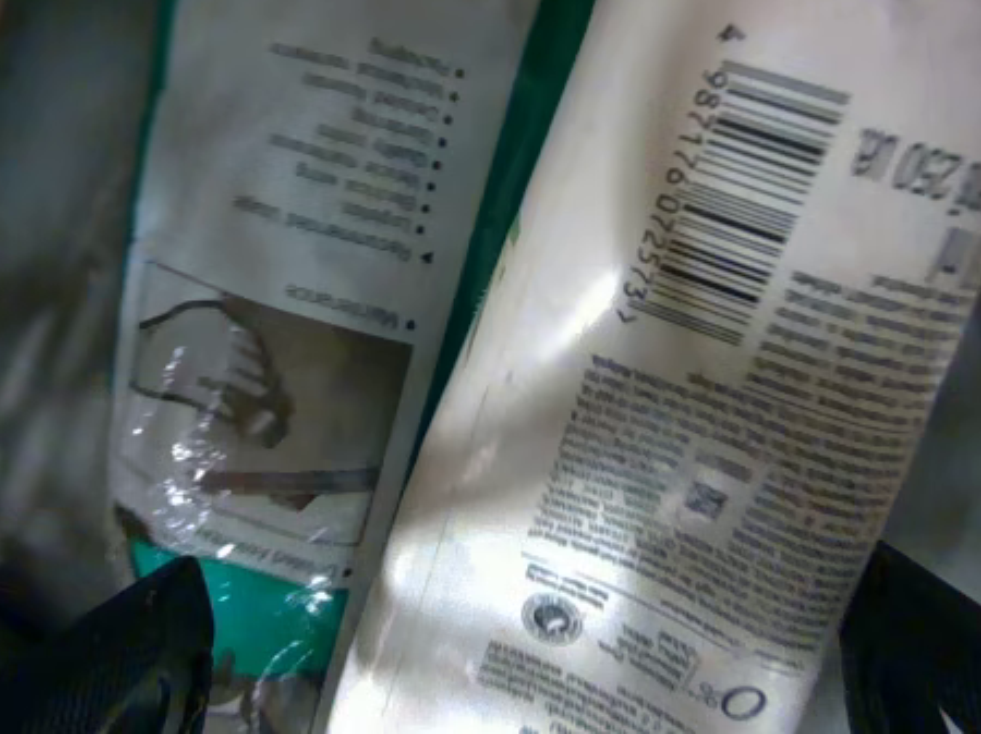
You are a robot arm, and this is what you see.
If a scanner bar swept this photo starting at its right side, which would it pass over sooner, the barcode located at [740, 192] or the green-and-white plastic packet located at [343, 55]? the barcode
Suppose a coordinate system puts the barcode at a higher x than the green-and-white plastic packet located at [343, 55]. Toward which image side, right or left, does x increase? right
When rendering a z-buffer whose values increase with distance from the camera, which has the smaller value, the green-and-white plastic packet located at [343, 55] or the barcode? the barcode
